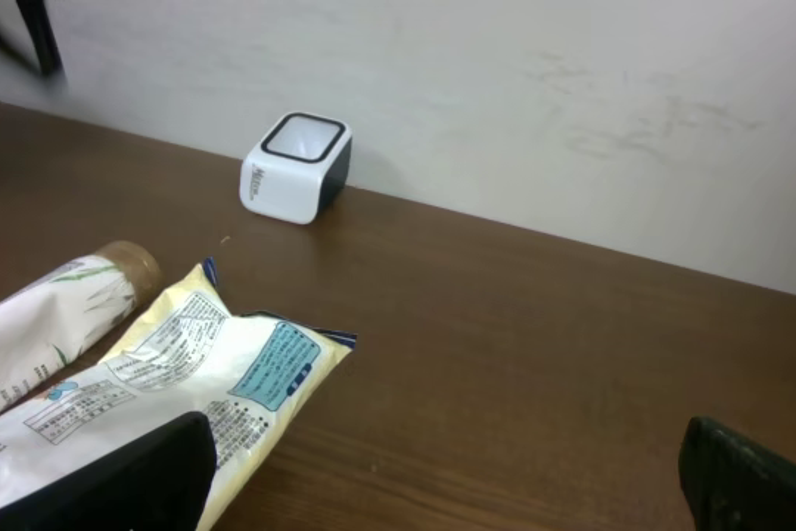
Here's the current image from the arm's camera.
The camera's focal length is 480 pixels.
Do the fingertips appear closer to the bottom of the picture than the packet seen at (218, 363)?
Yes.
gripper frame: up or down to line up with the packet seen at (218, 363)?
It's down in the gripper's frame.
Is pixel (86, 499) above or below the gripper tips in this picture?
In the picture, pixel (86, 499) is below the gripper tips.
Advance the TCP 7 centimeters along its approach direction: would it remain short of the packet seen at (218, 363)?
yes
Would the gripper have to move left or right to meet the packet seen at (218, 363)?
That's left.
